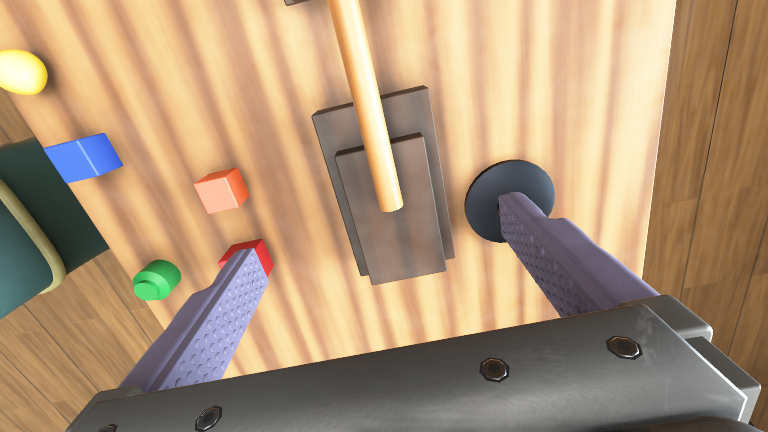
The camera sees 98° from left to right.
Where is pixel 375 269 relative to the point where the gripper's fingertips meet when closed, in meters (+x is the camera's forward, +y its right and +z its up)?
(0.231, -0.007, -0.050)

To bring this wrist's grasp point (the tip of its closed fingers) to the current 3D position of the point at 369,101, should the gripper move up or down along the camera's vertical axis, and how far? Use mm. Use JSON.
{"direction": "up", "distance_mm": 109}

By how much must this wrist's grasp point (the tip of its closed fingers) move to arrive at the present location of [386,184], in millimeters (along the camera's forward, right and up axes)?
(162, 5, 41)

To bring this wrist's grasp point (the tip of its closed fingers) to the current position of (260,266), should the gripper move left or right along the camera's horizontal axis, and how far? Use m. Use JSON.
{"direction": "left", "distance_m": 0.054}

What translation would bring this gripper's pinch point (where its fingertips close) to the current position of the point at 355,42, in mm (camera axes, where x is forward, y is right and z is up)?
(112, -20, 149)

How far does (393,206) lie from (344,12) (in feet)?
0.55

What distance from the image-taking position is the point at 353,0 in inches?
10.05

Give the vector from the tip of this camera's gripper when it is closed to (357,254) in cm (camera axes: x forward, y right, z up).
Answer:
(24.9, -2.9, -3.5)

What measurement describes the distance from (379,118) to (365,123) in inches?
0.51

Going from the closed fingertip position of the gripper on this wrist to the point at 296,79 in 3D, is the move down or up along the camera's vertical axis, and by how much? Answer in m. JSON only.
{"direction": "up", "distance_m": 0.157}

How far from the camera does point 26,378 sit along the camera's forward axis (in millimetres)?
1623

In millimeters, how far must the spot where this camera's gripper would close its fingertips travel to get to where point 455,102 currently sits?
269

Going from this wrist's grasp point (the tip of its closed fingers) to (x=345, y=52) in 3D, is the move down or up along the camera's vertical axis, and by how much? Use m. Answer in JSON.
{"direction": "up", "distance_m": 0.143}

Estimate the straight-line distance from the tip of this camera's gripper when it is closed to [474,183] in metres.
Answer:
0.28

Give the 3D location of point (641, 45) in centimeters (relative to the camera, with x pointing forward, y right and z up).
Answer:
(34.8, 26.9, 17.8)

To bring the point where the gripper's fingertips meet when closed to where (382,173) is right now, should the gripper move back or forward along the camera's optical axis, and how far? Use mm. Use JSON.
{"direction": "forward", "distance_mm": 158}

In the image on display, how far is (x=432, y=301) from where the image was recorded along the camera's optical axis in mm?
485

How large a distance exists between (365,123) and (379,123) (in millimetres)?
12

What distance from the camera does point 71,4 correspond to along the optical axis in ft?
1.07

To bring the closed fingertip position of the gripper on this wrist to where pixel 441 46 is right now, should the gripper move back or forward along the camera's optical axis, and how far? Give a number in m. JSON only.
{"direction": "forward", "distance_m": 0.193}
